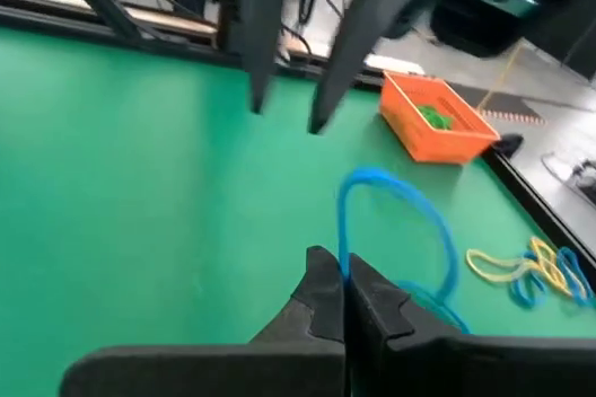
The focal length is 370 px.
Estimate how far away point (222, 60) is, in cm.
51.6
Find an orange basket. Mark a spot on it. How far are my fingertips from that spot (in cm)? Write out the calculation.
Where the fingertips would meet: at (339, 266), depth ≈ 10.9 cm
Orange basket: at (453, 146), depth ≈ 46.3 cm
Ahead = object depth − fingertip depth = 46.3 − 10.9 = 35.4 cm
Right of the fingertips ≈ 17.9 cm
Down from the fingertips ≈ -9.2 cm
Straight-line distance = √(ahead² + right² + down²) = √(35.4² + 17.9² + (-9.2)²) = 40.7 cm
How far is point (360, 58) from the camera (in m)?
0.12
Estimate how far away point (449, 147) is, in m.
0.47
